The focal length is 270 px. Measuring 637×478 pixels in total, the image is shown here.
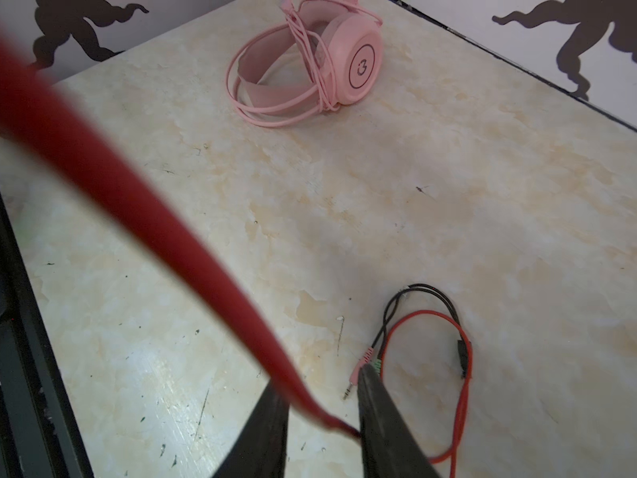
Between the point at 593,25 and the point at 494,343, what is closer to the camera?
the point at 494,343

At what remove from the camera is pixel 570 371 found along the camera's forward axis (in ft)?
0.821

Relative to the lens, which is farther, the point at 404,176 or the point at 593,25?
the point at 593,25

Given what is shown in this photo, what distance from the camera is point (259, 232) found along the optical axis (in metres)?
0.318

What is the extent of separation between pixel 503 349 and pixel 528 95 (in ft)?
1.190

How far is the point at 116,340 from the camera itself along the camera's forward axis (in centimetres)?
27.5

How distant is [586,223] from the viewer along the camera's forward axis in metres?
0.309

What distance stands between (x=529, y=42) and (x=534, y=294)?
403 mm

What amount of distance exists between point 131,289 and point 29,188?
22.2 cm

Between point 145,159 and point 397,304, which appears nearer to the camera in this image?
point 397,304

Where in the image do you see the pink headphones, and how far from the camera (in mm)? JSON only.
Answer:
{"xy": [313, 71], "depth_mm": 333}

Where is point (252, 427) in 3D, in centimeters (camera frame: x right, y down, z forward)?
(-1.7, 4.4, 6.9)

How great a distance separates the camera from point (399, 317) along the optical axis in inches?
10.80

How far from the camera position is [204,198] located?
0.339 meters

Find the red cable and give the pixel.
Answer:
[215,286]

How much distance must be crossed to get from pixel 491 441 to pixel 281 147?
369 mm

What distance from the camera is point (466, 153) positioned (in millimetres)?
355

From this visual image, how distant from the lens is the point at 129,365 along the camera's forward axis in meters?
0.266

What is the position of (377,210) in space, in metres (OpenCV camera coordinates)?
(0.072, -0.034, 0.325)
